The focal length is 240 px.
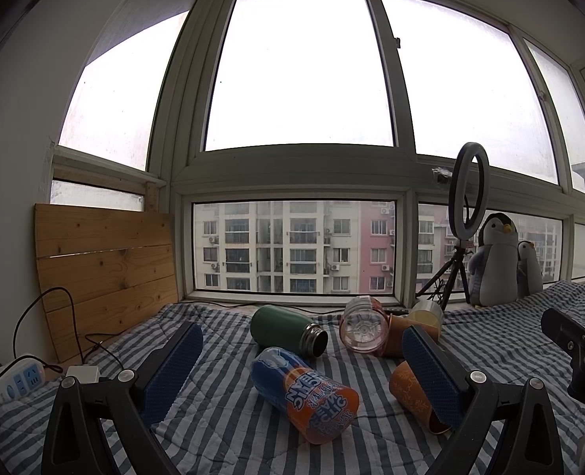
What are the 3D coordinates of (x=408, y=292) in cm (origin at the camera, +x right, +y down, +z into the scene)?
(33.2, 15.7, 62.8)

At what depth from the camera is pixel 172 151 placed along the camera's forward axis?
0.69 meters

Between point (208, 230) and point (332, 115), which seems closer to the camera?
point (332, 115)

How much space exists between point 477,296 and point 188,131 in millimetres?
1034

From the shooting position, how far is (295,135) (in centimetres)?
68.1

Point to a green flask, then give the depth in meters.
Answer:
[286,332], 0.358 meters

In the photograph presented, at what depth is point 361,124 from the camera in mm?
658

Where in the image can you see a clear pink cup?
(363,330)

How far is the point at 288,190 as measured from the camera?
0.68 meters

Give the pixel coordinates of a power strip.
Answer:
(17, 382)

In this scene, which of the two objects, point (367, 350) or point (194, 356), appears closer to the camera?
point (194, 356)

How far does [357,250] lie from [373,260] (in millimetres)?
61

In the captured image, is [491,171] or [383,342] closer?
[383,342]

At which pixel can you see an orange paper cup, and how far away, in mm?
[414, 393], 182 mm

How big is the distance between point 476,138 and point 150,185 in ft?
3.56

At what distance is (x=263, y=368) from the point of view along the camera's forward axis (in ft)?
0.78

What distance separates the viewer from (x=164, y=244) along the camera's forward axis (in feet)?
2.10

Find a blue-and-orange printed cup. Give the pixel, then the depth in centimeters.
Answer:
(306, 393), 18.5 centimeters

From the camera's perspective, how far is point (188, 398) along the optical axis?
229 millimetres

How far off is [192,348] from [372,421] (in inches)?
8.79

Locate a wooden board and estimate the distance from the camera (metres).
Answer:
(104, 267), 0.399 metres

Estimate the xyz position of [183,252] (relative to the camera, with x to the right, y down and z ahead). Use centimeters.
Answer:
(-34.6, 4.3, 71.4)

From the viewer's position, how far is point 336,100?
2.180ft
